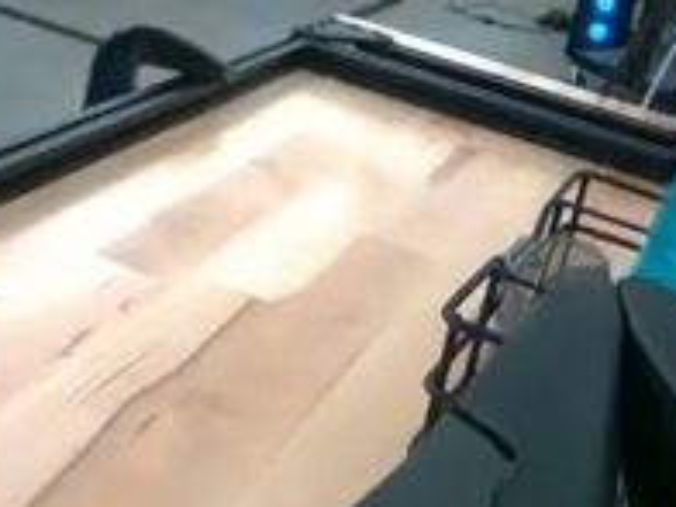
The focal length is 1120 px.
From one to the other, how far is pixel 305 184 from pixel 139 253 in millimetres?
126

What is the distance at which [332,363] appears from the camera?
48.2cm

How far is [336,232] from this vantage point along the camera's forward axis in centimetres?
58.4

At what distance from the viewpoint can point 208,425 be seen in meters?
0.434

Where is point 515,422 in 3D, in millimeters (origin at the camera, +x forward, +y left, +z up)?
(75, -12, -11)

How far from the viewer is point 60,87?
8.686 ft

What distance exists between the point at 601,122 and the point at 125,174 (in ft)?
1.158

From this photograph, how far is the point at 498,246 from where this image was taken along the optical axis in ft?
1.985

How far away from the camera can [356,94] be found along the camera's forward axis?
2.550 feet

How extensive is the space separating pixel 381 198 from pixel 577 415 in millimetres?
559

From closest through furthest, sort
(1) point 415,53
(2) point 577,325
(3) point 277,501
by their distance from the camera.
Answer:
(2) point 577,325 → (3) point 277,501 → (1) point 415,53

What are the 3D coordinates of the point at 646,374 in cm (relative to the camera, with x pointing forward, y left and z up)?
(8.7, -2.4, -1.0)

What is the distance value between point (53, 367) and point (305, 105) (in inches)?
13.00

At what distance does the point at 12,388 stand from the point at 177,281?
3.97 inches

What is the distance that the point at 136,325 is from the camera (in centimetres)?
48.2

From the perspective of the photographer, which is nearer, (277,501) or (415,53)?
(277,501)

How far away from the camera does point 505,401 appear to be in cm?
7.8

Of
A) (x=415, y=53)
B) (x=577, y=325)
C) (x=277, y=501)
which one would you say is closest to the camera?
(x=577, y=325)

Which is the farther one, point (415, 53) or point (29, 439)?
point (415, 53)

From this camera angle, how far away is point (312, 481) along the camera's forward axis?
415 mm

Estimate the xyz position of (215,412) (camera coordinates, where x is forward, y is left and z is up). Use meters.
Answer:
(0.443, 0.044, -0.058)

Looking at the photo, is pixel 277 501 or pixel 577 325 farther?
pixel 277 501

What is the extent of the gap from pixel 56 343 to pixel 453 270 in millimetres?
200
